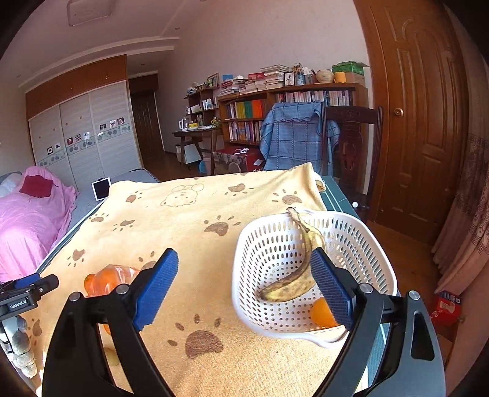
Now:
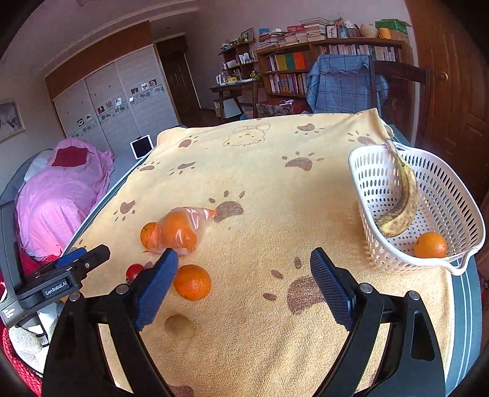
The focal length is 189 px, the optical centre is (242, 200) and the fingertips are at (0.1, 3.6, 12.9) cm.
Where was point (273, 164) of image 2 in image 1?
[194, 228]
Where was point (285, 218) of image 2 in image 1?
[193, 280]
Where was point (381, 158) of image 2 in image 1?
[284, 225]
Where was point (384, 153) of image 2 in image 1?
[286, 221]
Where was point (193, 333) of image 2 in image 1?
[117, 361]
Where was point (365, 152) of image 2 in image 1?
[265, 222]
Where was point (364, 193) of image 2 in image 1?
[267, 258]
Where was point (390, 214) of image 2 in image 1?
[283, 281]
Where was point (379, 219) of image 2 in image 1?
[268, 286]
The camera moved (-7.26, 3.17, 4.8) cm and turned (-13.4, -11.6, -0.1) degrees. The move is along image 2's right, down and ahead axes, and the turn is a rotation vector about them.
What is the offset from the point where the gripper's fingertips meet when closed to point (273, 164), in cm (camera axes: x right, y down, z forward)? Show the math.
Match in image 1: (194, 228)
Lens distortion: too large to triangulate
Depth by eye ≈ 32.3 cm
Right of the camera ≈ 5.5 cm
Down from the camera ≈ -6.3 cm
Offset = (right, down, depth) − fingertips = (5.5, -6.3, 32.3) − (0.1, 3.6, 12.9) = (5.4, -9.9, 19.4) cm
Between the fingers? no
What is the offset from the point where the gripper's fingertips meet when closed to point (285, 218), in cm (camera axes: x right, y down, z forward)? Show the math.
Match in image 1: (193, 280)
Lens distortion: too large to triangulate
Depth by eye ≈ 23.5 cm
Right of the camera ≈ 5.5 cm
Down from the camera ≈ 2.3 cm
Offset = (right, down, depth) − fingertips = (5.5, 2.3, 23.5) − (0.1, 3.6, 12.9) = (5.4, -1.3, 10.6) cm
Between the fingers? no
